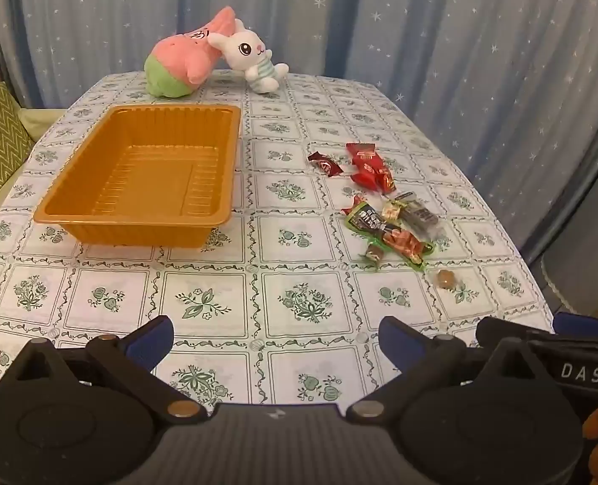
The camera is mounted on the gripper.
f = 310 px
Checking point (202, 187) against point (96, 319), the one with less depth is point (96, 319).
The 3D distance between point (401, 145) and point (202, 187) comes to thirty-nine centimetres.
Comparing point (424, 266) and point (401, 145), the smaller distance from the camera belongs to point (424, 266).
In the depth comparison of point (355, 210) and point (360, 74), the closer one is point (355, 210).
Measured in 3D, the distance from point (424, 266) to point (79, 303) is thirty-nine centimetres.
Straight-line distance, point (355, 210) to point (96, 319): thirty-two centimetres.
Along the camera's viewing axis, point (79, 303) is twenty-five centimetres out.
